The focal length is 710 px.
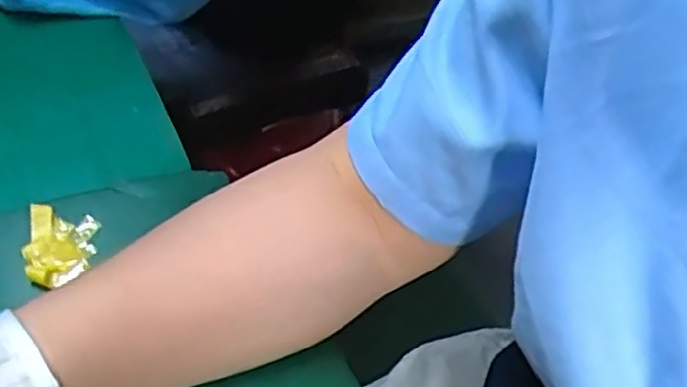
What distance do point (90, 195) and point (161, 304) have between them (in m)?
0.135

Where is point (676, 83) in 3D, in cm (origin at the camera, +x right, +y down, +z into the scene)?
(12.3, -4.1, 26.1)

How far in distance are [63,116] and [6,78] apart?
4.7cm

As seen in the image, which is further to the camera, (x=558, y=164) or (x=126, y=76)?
(x=126, y=76)

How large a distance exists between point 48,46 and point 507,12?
347 mm

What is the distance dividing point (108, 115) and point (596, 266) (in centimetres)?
31.2

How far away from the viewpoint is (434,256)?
0.368 meters

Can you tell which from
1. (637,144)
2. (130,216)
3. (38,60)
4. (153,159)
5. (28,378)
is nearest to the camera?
(28,378)

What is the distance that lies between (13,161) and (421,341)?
1.060ft

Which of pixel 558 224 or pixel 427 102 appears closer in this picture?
pixel 558 224

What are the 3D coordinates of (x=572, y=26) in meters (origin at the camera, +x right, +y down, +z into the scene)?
(0.083, -0.061, 0.258)

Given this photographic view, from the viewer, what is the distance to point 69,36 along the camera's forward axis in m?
0.510

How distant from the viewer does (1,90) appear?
452mm

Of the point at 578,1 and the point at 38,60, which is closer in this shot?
the point at 578,1

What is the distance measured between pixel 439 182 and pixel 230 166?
1.967 feet

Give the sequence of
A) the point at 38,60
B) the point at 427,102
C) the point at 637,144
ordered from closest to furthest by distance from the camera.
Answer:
the point at 637,144
the point at 427,102
the point at 38,60

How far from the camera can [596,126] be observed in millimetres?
268

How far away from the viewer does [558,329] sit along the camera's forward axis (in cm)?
28.9

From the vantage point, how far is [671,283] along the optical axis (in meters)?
0.271

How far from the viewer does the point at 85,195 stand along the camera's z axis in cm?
38.8

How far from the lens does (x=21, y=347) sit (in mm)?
244

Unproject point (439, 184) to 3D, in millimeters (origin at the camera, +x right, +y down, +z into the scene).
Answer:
(44, -4, 326)

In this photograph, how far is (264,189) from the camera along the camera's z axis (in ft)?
1.130
